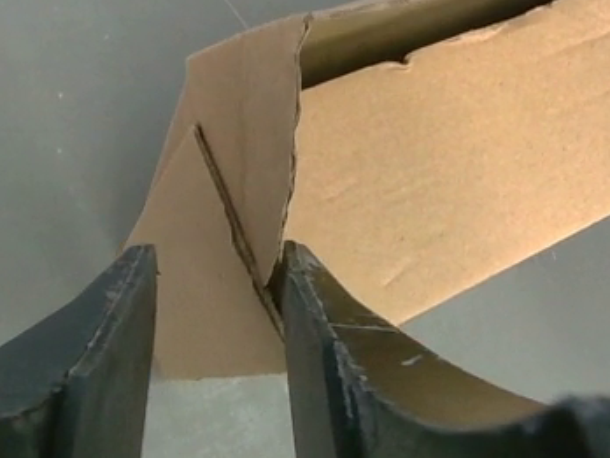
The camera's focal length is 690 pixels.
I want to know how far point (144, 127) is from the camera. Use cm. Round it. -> Approx. 33 centimeters.
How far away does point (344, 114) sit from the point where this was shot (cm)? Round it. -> Approx. 17 centimeters.
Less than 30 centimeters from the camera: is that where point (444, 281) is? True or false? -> True.
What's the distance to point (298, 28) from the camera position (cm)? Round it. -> Approx. 13 centimeters.
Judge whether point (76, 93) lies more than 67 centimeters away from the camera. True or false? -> False.
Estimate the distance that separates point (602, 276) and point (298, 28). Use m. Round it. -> Approx. 0.35 meters.
